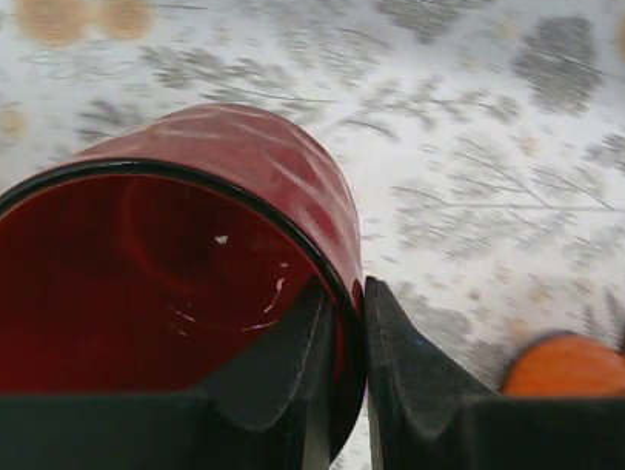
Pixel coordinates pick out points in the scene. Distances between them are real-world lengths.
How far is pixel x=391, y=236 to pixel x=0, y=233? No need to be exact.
27 cm.
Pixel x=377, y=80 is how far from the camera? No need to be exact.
36 cm.
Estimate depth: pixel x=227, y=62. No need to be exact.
35 cm.
